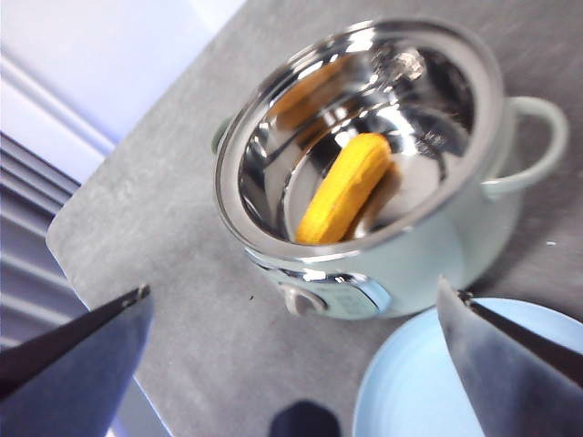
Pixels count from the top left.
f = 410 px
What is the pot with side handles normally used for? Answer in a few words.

Cooking food

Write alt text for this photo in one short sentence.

A yellow, corn-like item lies in a shiny metal-lined pot beside a light blue plate on a grey surface.

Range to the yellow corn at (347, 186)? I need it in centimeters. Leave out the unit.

35.9

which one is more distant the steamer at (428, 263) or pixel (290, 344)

pixel (290, 344)

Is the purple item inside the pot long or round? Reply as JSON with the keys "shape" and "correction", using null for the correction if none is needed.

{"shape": "long", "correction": "The item inside the pot is yellow, not purple."}

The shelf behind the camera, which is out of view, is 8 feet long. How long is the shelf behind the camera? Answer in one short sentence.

The shelf behind the camera is 8 feet long.

